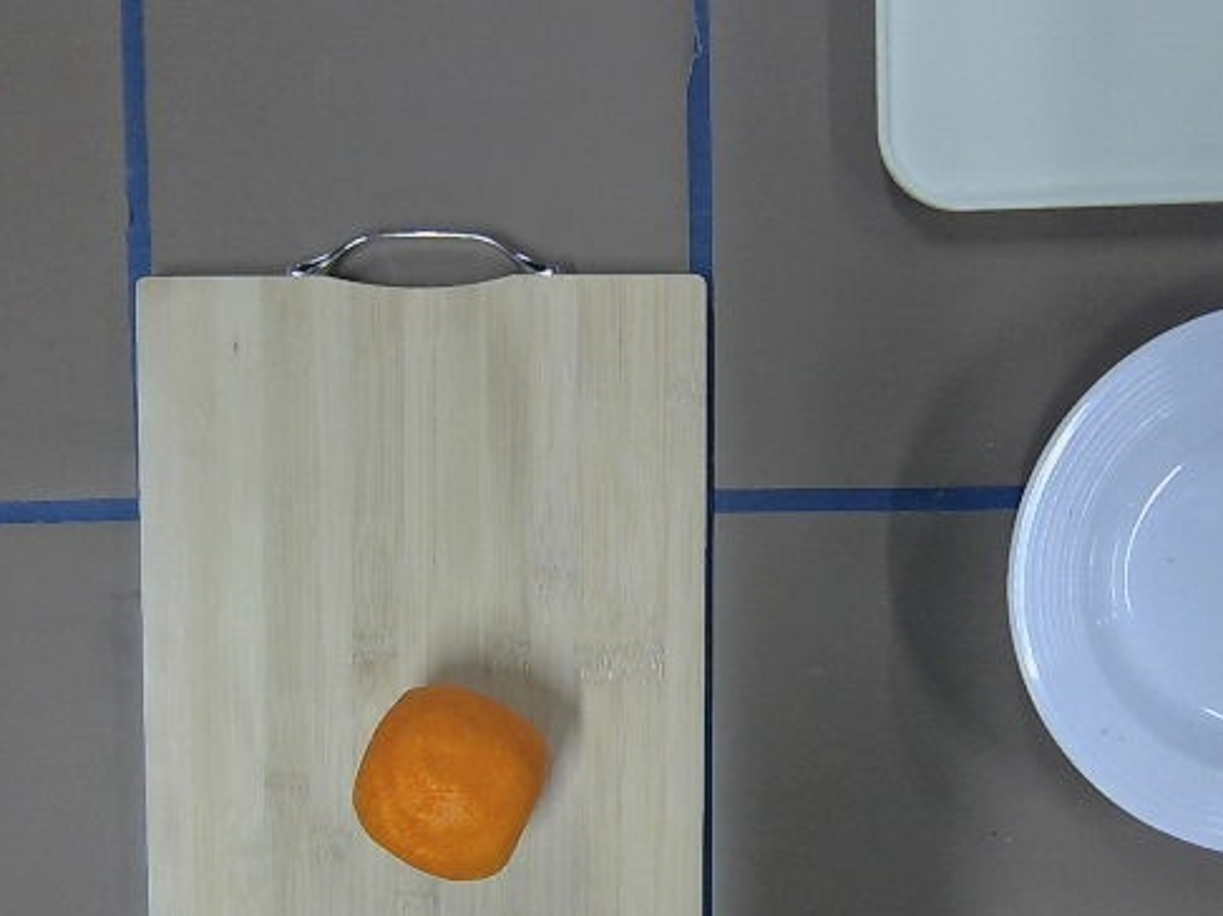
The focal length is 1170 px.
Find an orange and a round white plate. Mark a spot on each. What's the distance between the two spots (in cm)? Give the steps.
Orange: at (454, 763), depth ≈ 43.5 cm
Round white plate: at (1214, 587), depth ≈ 49.0 cm
Difference across the image ≈ 31.8 cm
Depth difference = 49.0 − 43.5 = 5.5 cm
Total distance = √(difference across the image² + depth difference²) = √(31.8² + 5.5²) = 32.3 cm
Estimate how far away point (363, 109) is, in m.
0.494
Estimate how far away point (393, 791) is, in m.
0.436
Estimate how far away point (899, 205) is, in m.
0.488
